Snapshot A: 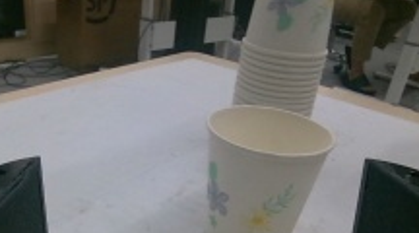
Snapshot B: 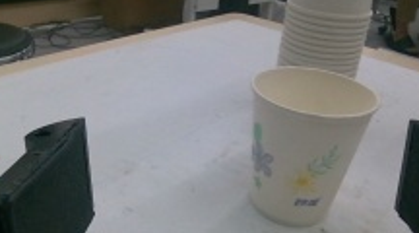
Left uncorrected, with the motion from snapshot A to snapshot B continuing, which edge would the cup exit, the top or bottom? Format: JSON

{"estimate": "top"}

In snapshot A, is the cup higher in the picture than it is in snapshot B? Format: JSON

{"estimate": "no"}

